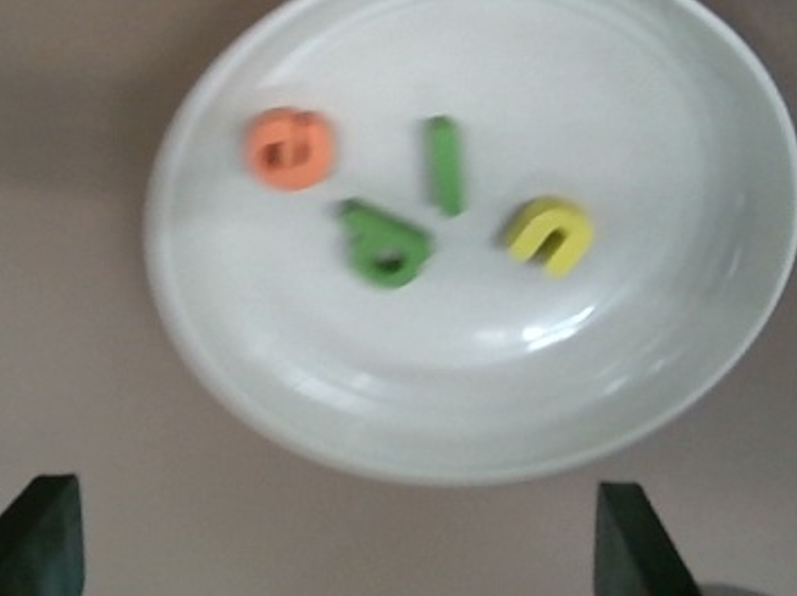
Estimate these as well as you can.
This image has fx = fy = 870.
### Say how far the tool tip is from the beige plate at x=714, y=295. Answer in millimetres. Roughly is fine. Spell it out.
one hundred seventy-four millimetres

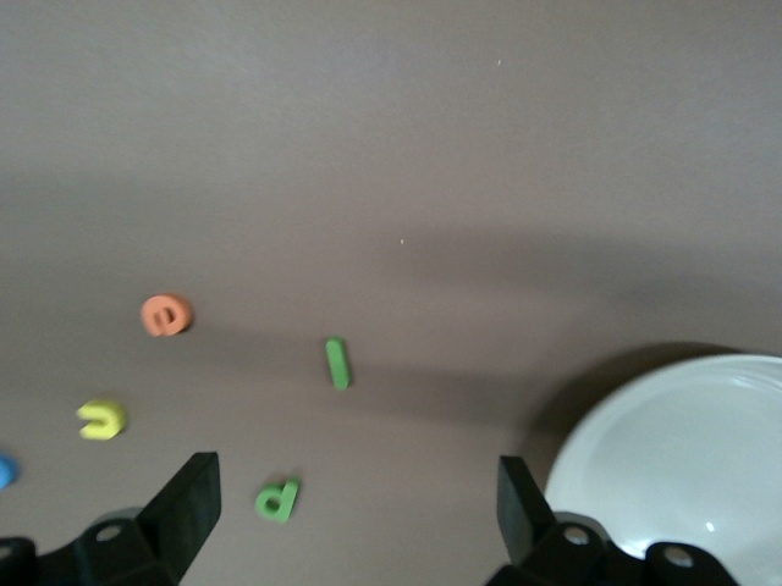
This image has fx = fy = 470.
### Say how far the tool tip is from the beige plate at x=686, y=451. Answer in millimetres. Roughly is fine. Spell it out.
two hundred twenty-seven millimetres

